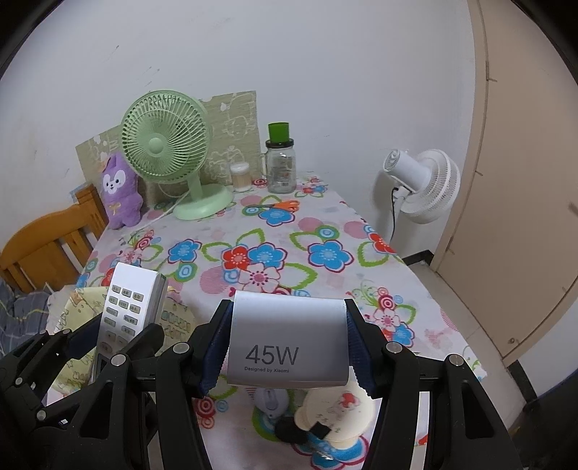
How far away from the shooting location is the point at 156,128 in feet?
1.074

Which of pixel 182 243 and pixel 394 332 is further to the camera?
pixel 182 243

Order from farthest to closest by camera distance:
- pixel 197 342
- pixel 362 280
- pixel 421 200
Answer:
pixel 421 200, pixel 362 280, pixel 197 342

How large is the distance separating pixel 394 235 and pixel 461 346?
3.073 ft

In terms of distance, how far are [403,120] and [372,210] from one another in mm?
411

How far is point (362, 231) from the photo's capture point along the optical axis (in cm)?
43.8

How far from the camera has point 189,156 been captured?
0.387m

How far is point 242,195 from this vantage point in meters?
0.592

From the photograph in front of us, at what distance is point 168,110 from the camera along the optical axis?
31.5 centimetres

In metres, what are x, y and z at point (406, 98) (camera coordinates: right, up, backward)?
(0.449, 0.557, -0.603)

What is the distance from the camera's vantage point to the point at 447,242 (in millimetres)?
1096

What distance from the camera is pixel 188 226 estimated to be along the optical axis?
0.489 m

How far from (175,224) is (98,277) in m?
0.239

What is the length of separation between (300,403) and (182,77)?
728 mm

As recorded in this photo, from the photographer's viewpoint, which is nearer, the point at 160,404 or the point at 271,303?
the point at 160,404

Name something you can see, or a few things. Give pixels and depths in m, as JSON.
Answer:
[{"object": "charger", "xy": [287, 344], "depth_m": 0.090}]

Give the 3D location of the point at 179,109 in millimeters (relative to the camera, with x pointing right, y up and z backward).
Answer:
(-202, 258, -322)

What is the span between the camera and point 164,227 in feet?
1.627
